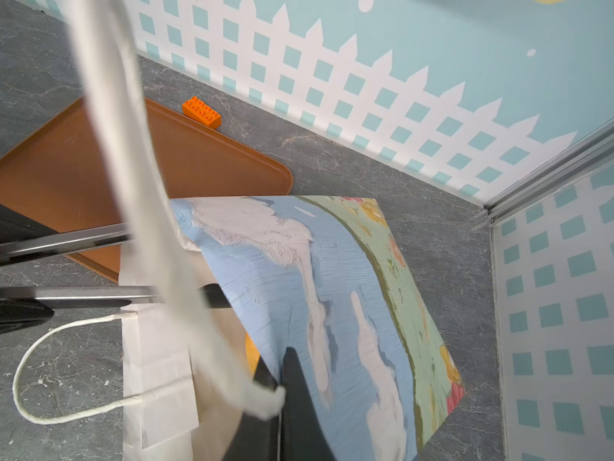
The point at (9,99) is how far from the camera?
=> ~35.8 centimeters
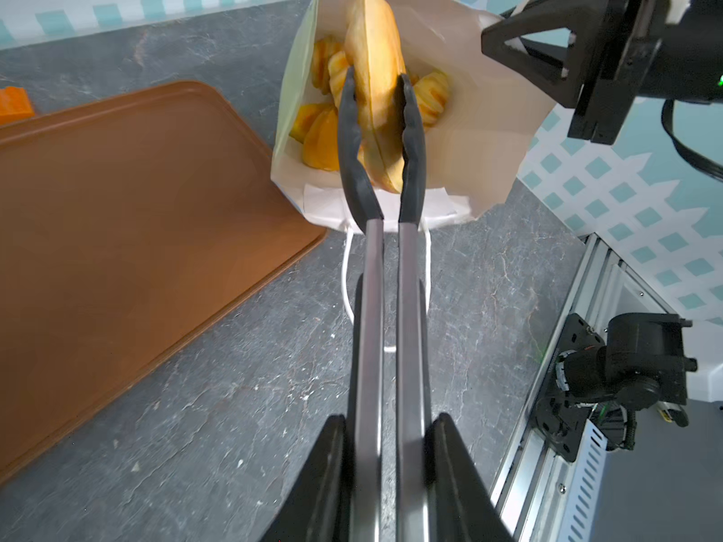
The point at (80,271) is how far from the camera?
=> ~29.9 centimeters
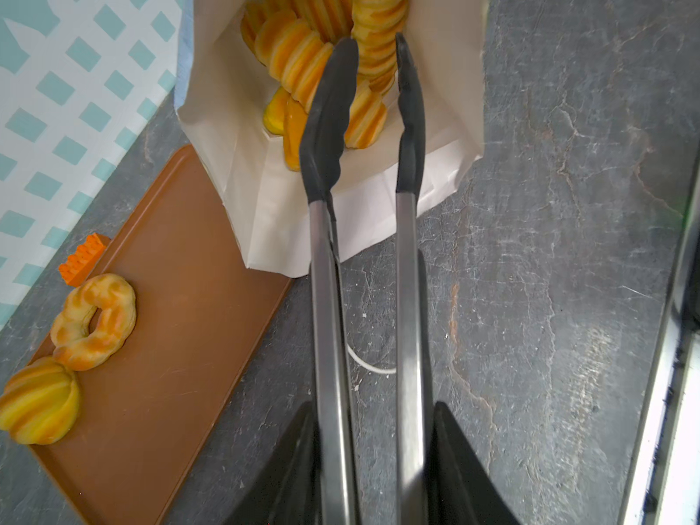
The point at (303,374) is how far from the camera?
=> ~30.4 centimeters
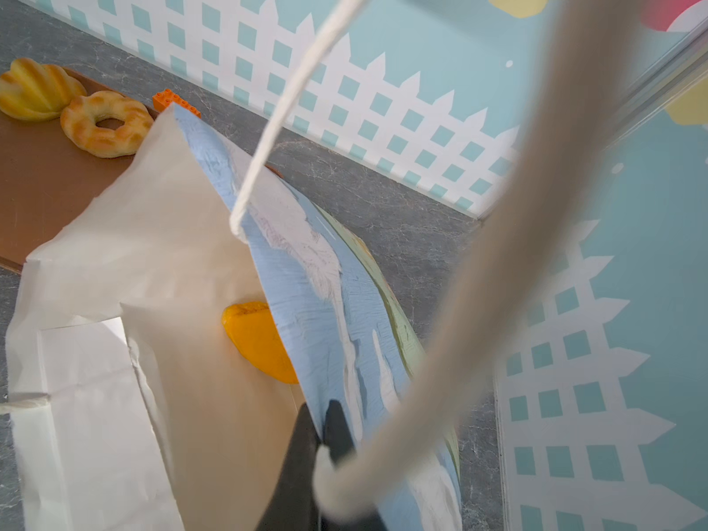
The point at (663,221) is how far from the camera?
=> ~37.5 centimeters
